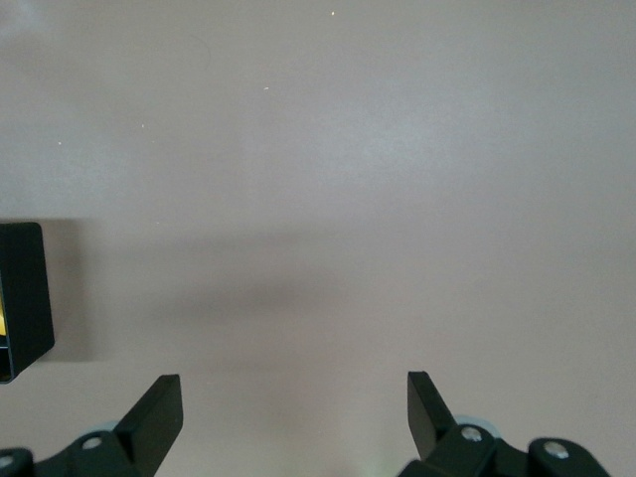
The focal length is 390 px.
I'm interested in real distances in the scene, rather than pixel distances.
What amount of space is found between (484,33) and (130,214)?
0.629 meters

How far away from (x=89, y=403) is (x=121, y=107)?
526mm

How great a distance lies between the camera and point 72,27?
0.593 meters

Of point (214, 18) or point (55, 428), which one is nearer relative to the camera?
point (214, 18)

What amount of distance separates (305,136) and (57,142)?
40.5 cm

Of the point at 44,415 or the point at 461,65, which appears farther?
the point at 44,415

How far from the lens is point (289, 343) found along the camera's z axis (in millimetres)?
663

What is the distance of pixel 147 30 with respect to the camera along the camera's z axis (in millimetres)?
591

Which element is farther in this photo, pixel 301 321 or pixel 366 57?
pixel 301 321

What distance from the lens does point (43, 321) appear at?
2.085 feet

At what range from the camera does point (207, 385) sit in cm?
67.9

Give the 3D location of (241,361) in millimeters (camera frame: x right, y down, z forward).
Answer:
(-137, 212, 670)

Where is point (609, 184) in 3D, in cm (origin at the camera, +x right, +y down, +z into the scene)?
(46.1, -8.9, 60.8)

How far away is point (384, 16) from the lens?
1.901ft

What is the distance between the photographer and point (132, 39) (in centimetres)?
59.3

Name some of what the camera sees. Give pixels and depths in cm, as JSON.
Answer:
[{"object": "box", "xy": [21, 297], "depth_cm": 58.4}]

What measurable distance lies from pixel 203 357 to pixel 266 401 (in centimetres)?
13.8

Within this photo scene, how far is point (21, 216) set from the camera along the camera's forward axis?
0.639 metres
